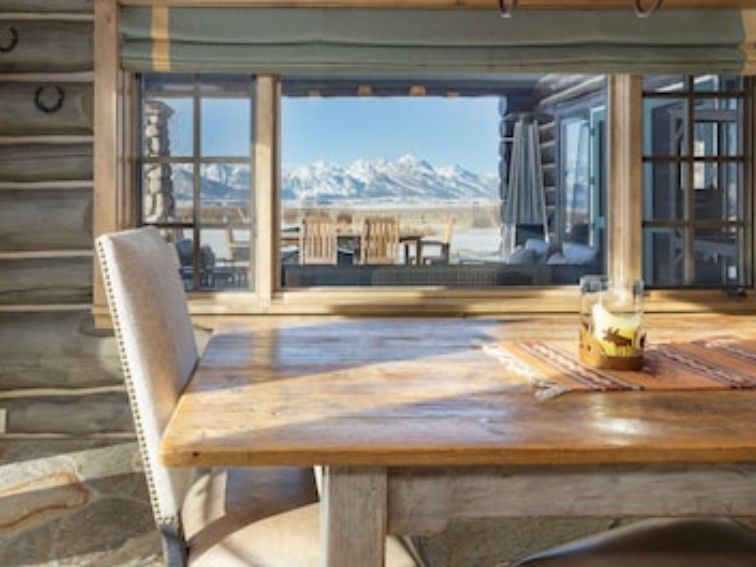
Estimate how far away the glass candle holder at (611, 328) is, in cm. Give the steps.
Edges: (611, 276), (611, 370)
True size ≈ 21.8 cm
Size in pixels = 370 - 276 = 94 px
Focal length ≈ 720 px
Distance = focal length × true size / size in pixels = 720 × 21.8 / 94 = 167.0 cm
